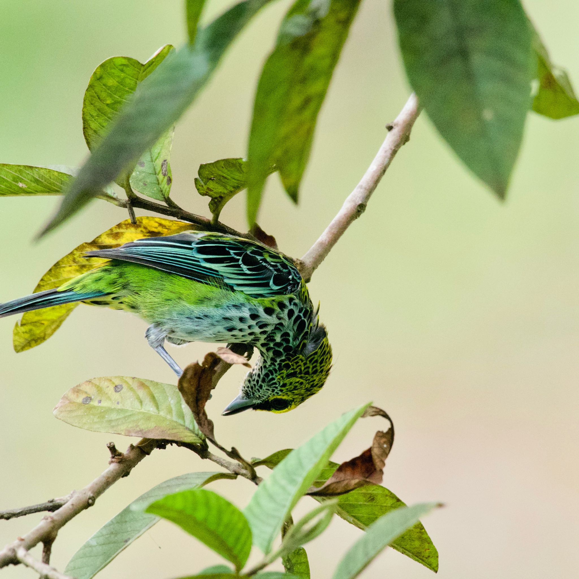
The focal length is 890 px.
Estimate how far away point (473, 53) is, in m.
0.18
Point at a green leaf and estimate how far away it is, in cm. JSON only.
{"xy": [371, 511], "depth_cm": 24.6}
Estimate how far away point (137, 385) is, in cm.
26.4
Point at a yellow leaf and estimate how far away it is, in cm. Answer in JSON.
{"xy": [80, 265], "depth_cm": 33.5}
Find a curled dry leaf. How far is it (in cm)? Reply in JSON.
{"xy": [207, 382], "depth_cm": 25.5}
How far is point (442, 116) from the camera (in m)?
0.18
